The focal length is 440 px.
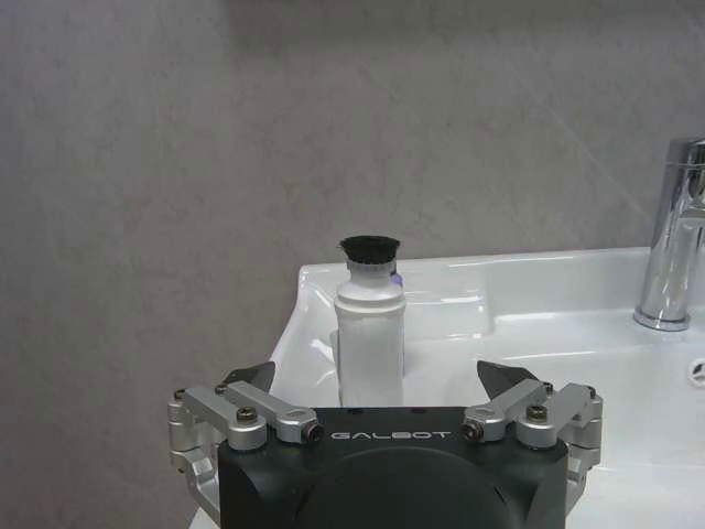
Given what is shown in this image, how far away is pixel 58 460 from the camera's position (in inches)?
23.80

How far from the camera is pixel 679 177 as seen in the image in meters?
0.405

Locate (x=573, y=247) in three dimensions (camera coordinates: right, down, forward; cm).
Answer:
(26.2, -2.6, 51.2)

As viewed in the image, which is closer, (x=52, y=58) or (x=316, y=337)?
(x=316, y=337)

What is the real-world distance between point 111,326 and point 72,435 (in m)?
0.182

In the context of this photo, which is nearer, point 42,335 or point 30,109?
point 30,109

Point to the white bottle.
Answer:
(370, 330)

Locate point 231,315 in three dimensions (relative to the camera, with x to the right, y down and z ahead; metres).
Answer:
(-0.154, 0.058, 0.544)

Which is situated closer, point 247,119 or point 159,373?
point 247,119

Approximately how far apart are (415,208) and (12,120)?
47.4 centimetres

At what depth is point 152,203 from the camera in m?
0.511

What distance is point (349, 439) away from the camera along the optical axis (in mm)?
127

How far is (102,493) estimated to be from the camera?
0.619m

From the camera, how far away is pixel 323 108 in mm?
480

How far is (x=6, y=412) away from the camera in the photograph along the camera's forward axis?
58.5cm

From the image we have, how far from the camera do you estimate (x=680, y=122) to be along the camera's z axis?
0.474m

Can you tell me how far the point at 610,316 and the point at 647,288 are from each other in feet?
0.159

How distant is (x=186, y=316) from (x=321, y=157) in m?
0.262
